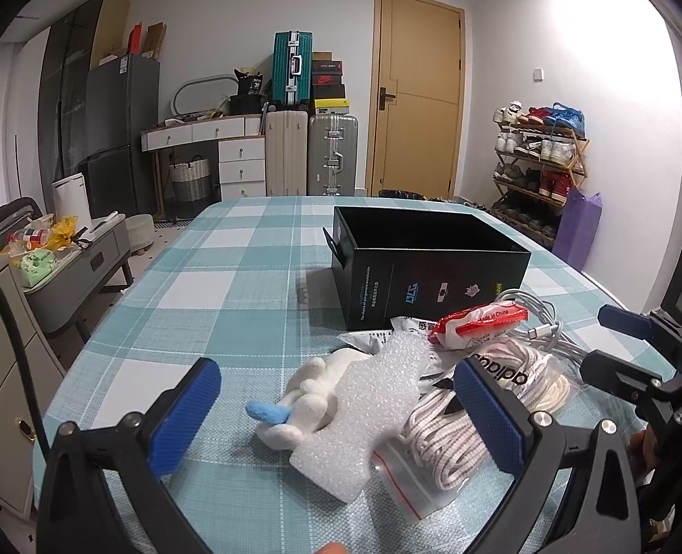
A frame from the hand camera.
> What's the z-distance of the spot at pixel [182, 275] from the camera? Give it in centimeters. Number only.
29.1
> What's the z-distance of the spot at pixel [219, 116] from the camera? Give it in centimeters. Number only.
160.5
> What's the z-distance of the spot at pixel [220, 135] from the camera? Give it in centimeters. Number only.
164.2
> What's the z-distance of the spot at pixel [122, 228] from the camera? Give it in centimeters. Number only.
81.5
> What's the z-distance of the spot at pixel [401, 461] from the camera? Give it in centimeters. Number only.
11.1
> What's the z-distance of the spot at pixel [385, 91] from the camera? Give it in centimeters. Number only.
204.1
